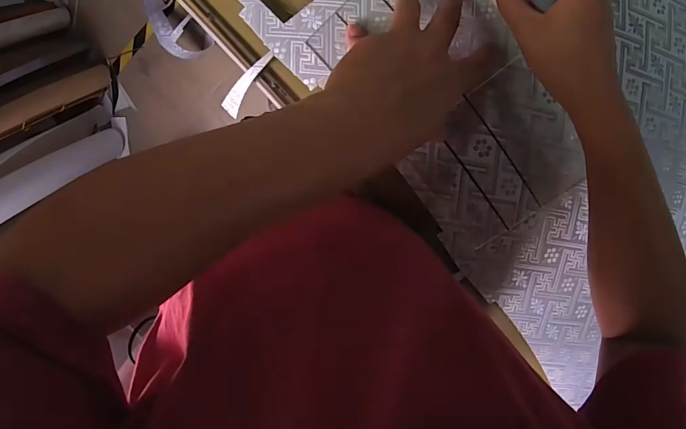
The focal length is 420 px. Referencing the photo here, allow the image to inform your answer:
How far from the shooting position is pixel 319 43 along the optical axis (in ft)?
1.11

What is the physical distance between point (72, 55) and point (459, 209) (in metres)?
1.49

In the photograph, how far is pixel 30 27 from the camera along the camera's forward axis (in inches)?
46.41

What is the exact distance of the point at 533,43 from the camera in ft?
0.80

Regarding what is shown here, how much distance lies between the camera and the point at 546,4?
225 millimetres

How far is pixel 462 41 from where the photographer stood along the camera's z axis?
0.33 metres

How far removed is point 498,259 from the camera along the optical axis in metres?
0.40

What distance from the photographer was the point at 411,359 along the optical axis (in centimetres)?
21.9

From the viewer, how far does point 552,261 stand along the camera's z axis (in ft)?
1.28

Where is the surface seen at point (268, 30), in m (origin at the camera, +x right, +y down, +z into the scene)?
(-0.065, -0.164, 0.339)

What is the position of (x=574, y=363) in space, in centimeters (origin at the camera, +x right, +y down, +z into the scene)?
(29.2, 18.5, 43.8)

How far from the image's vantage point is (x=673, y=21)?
11.19 inches

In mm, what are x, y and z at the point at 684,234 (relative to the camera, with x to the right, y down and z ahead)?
(399, 20, 362)

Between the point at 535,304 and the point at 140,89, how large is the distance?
4.501 ft
